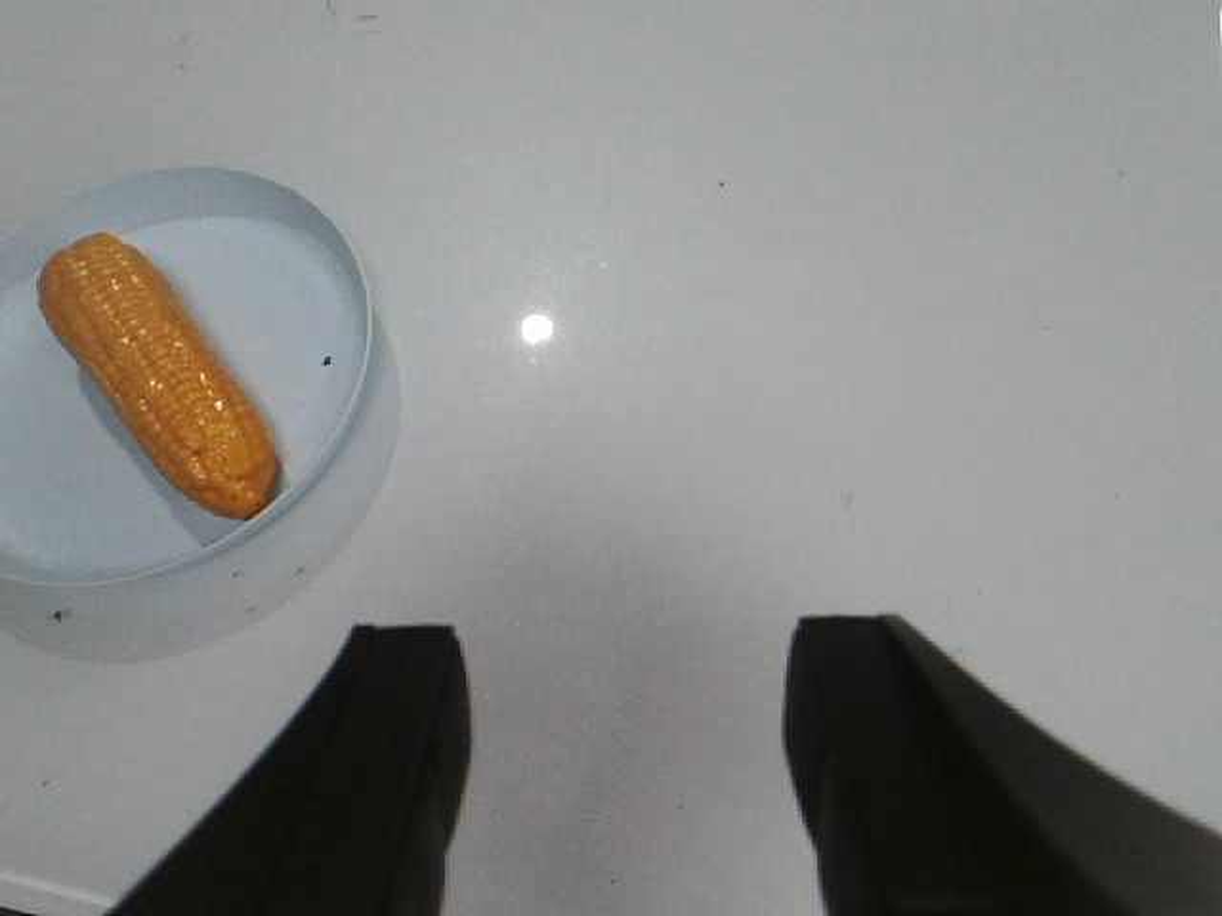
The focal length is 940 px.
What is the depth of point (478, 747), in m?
0.316
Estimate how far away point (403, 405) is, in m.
0.371
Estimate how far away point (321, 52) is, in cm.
45.7
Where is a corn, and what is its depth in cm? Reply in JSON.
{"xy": [111, 310], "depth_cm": 34.6}
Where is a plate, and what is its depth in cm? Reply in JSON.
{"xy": [260, 268], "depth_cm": 40.3}
